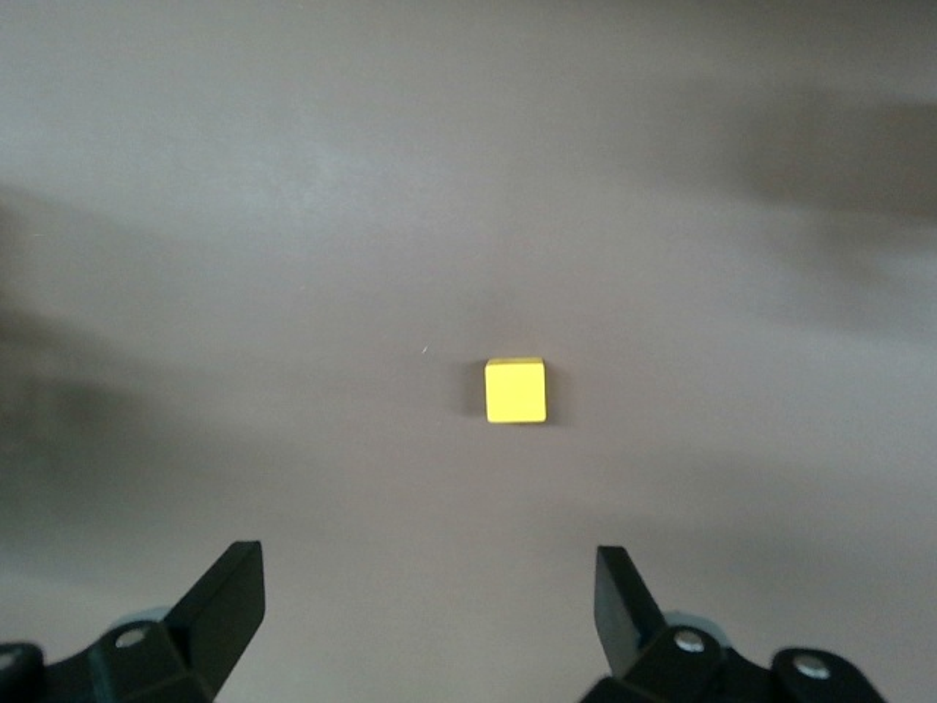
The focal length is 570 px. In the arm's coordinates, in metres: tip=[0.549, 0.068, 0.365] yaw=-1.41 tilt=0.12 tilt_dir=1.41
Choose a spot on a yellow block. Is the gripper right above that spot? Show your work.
Yellow block: pixel (516, 381)
Spot straight below the gripper: (497, 394)
Error right in the picture ≈ 0.015 m
Error up in the picture ≈ 0.011 m
Picture right, in the arm's axes = (cos(yaw), sin(yaw)) = (cos(-1.41), sin(-1.41)) = (0.160, -0.987)
Picture up, in the arm's axes = (-sin(yaw), cos(yaw)) = (0.987, 0.160)
Move = error right * picture right + error up * picture up = 0.015 * (0.160, -0.987) + 0.011 * (0.987, 0.160) = (0.013, -0.013) m
Goal = tip + move = (0.549, 0.068) + (0.013, -0.013) = (0.562, 0.055) m
Distance to move = sqrt(0.013^2 + (-0.013)^2) = 0.018 m
Lined up (within 0.02 m)? 0.018 < 0.02, so yes
